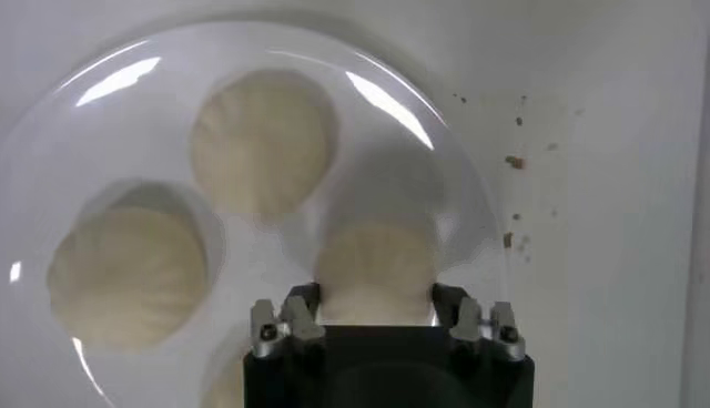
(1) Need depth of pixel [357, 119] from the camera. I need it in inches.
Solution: Around 9.0 in.
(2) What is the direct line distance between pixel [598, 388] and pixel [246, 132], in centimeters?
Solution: Around 30.8 cm.
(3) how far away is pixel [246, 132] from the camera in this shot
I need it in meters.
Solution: Around 0.215 m.
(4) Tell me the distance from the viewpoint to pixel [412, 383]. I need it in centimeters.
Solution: Around 12.5 cm.
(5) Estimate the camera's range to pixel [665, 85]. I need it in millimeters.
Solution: Around 268 mm.
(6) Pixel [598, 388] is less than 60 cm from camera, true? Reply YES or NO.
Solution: YES.
